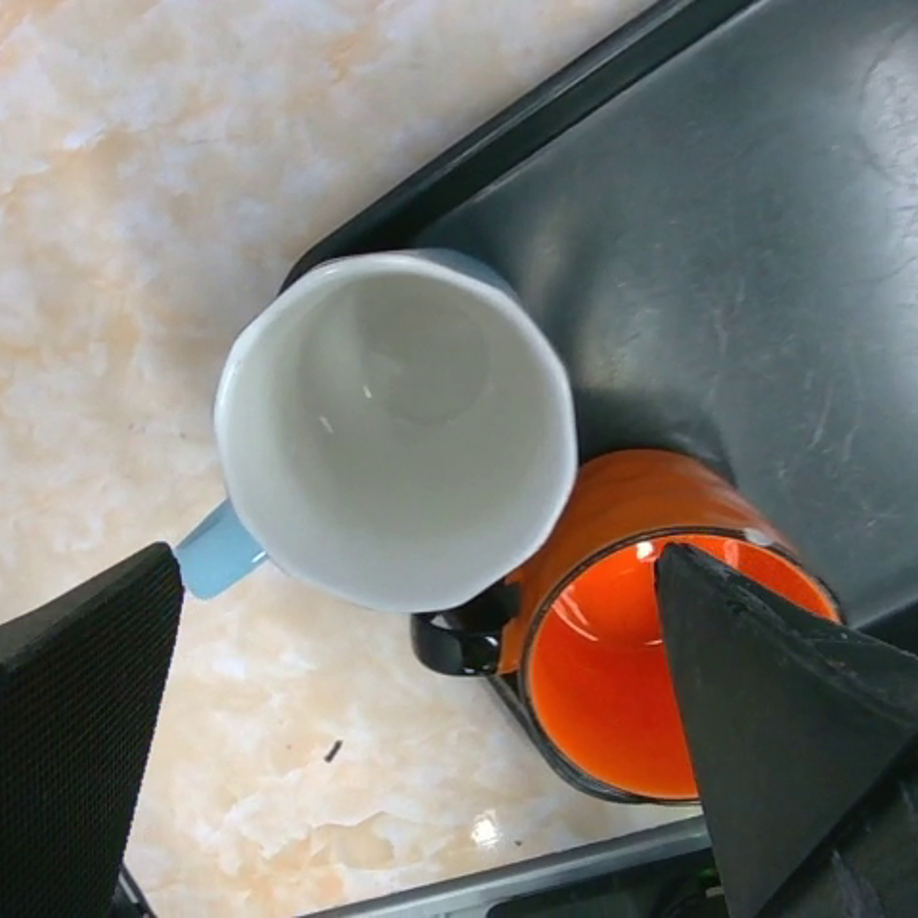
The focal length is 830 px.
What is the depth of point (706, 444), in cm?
29.3
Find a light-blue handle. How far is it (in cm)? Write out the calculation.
Pixel: (220, 553)
Edges: (195, 528), (234, 583)
Apparent span = √((234 - 195)² + (583 - 528)²) = 67 px
Real span ≈ 1.7 cm
Depth = focal length × real span / apparent span = 830 × 1.7 / 67 = 21.1 cm
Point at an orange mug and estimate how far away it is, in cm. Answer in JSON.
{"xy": [496, 639], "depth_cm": 24.2}
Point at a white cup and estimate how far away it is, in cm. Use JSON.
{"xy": [394, 396], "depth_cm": 28.9}
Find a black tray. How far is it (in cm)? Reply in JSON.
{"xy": [840, 215], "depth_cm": 26.6}
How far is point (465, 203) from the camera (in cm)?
27.6
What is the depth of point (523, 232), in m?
0.28
